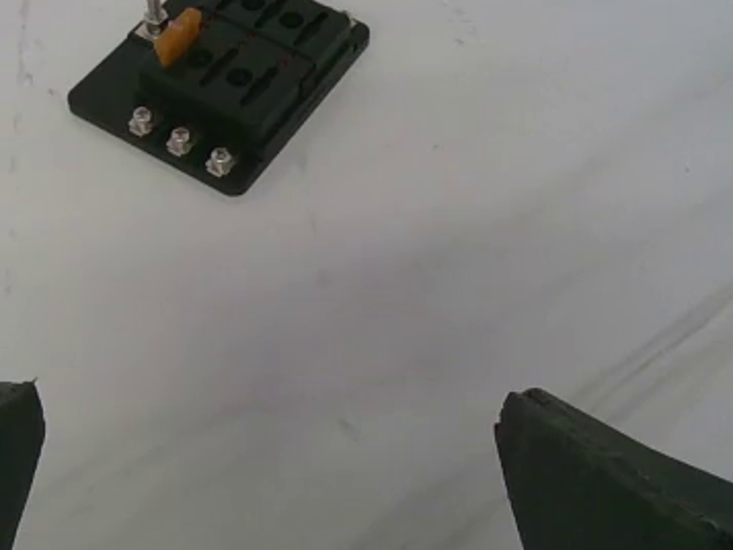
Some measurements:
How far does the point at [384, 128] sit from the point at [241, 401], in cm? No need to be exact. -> 11 centimeters.
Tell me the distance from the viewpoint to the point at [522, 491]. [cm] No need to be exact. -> 14 centimeters.
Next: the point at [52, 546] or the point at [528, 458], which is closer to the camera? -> The point at [528, 458].
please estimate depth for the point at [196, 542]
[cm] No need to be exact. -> 19 centimeters.
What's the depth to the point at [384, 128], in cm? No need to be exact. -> 27 centimeters.
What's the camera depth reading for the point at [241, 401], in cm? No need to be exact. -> 21 centimeters.
